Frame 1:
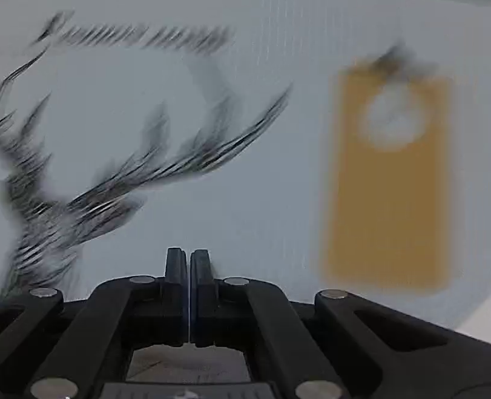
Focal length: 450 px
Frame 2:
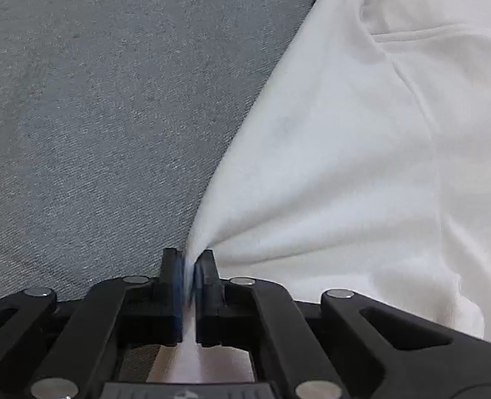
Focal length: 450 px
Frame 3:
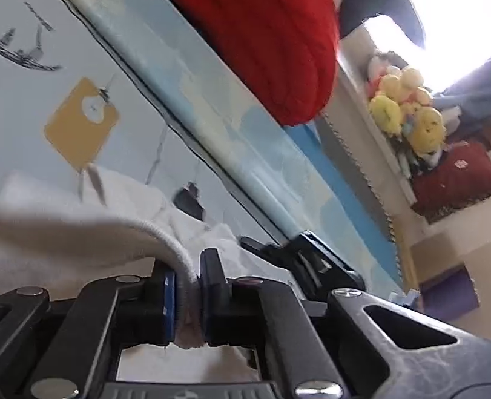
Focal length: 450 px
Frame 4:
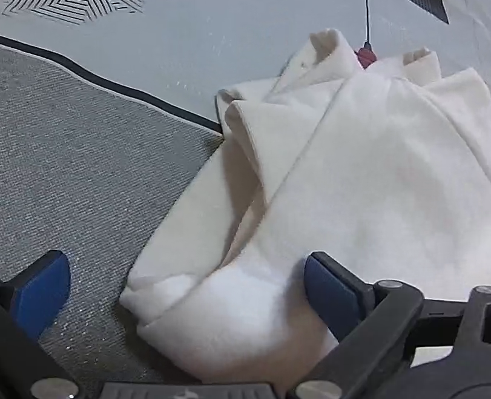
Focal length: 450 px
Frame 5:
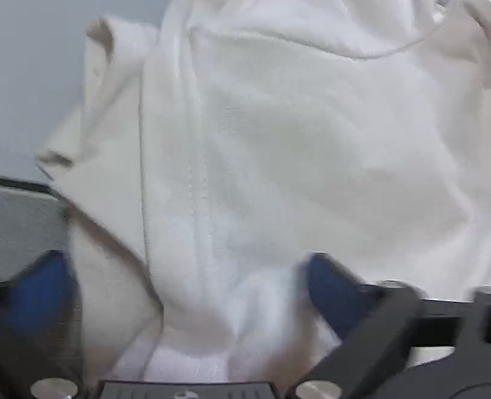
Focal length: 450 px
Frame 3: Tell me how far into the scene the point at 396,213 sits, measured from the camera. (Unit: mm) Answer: approximately 1677 mm
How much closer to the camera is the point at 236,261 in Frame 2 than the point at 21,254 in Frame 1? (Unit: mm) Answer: 32 mm
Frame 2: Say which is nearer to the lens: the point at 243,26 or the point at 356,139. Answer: the point at 356,139
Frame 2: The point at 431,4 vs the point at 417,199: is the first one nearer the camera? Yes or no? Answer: no
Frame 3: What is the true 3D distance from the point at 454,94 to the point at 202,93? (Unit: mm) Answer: approximately 1752 mm
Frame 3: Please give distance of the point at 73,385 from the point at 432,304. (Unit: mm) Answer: approximately 1775 mm
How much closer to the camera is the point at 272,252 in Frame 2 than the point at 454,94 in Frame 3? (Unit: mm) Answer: 1853 mm
